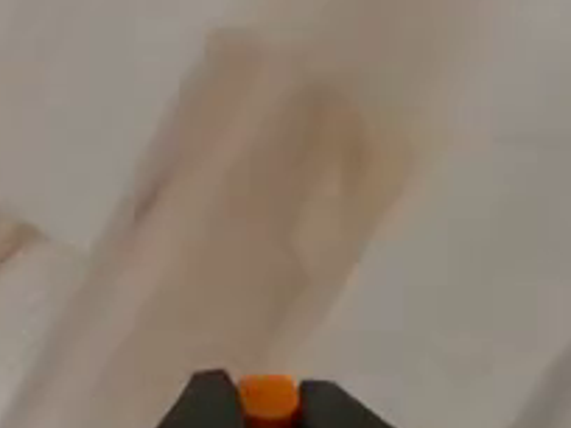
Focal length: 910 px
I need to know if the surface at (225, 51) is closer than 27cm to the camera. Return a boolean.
true
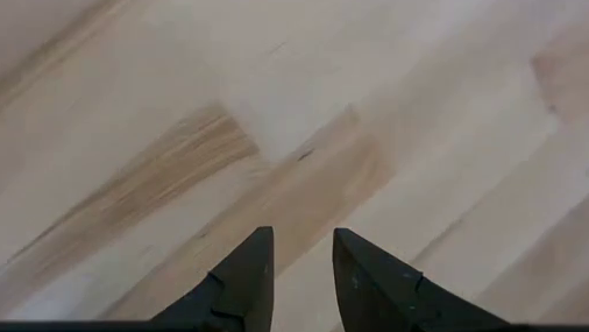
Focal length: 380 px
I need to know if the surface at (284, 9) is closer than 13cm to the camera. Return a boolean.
false
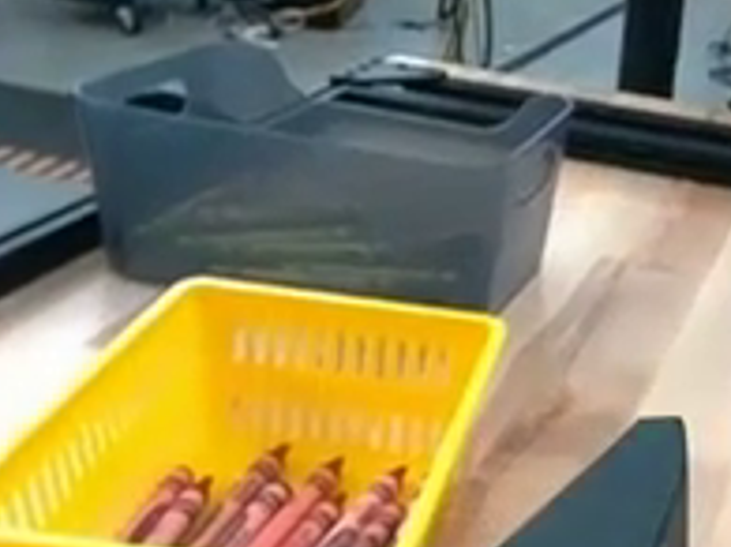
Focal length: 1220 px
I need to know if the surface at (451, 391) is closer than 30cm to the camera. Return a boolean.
false
